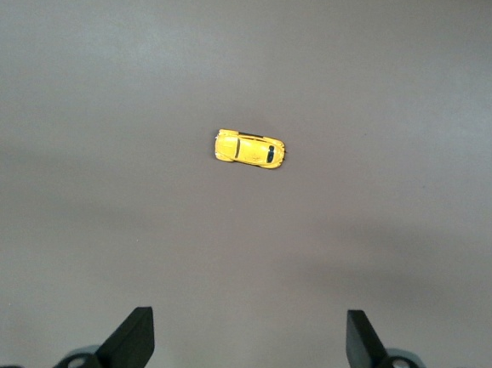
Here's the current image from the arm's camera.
[INFO] the car width: 45 millimeters
[INFO] approx. length of the car: 109 millimeters
